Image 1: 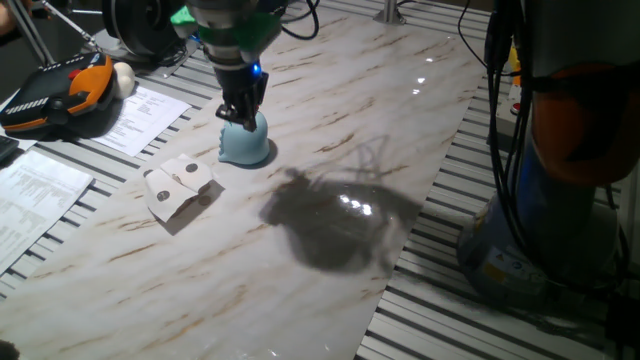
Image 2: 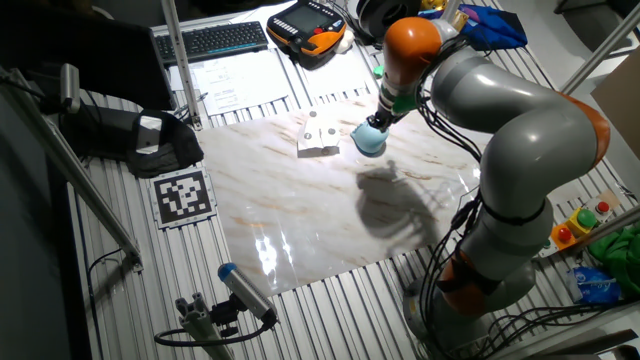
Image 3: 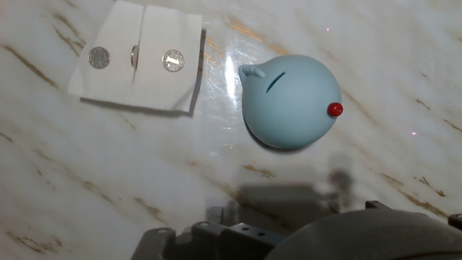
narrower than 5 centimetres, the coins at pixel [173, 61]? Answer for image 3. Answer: yep
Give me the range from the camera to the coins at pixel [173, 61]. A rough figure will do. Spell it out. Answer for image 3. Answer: thirty-eight centimetres
